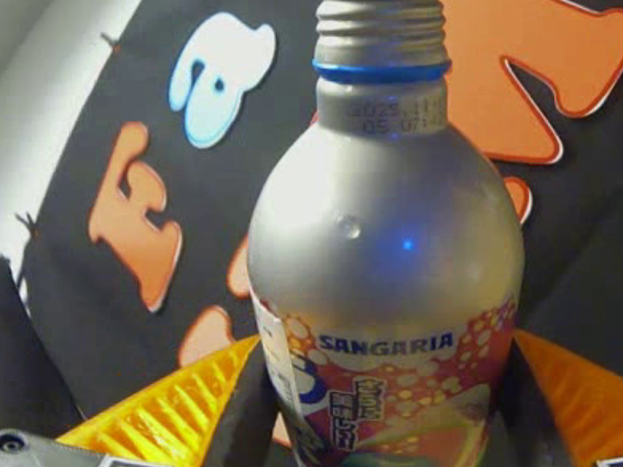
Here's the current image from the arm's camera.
**Question:** Tell me whether the point at (x=168, y=26) is closer to the camera than the point at (x=617, y=351).
**Answer:** No

**Question:** Check whether the point at (x=451, y=305) lies at a greater depth than the point at (x=598, y=107).
**Answer:** No

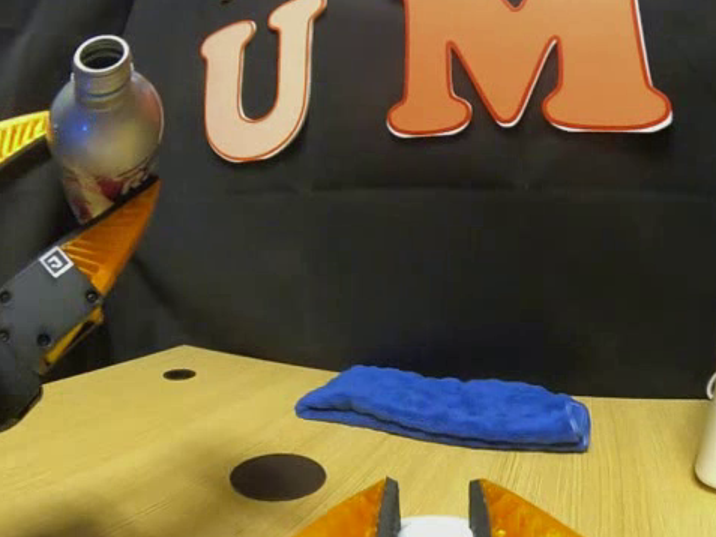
**Question:** Tell me whether the point at (x=548, y=488) is closer to the camera than the point at (x=373, y=251).
**Answer:** Yes

**Question:** Check whether the point at (x=635, y=39) lies at a greater depth than the point at (x=113, y=383).
**Answer:** No

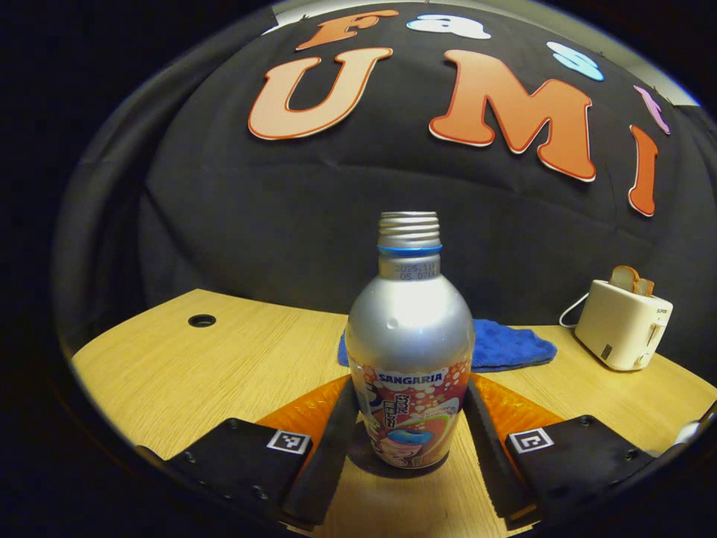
**Question:** Tell me whether the point at (x=366, y=144) is closer to the camera than the point at (x=316, y=326).
**Answer:** Yes

**Question:** Check whether the point at (x=300, y=181) lies at a greater depth than the point at (x=412, y=334).
**Answer:** Yes

